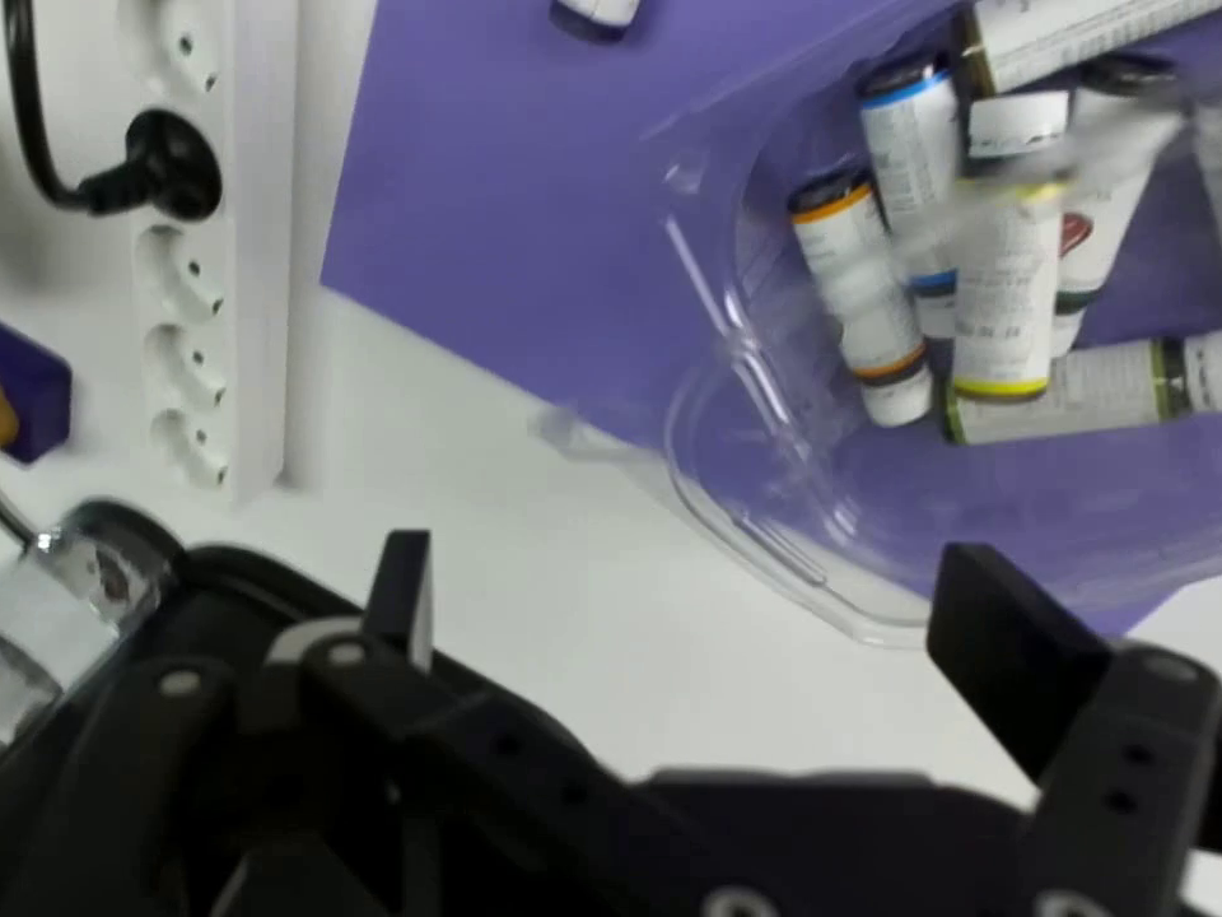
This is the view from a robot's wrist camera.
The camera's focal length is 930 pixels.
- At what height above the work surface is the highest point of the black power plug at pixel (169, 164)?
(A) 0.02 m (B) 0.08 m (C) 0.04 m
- B
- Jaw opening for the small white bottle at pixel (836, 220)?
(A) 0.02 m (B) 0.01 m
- A
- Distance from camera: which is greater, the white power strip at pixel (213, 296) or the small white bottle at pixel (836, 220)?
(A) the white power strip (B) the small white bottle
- A
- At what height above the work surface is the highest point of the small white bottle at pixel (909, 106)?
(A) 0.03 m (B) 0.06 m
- A
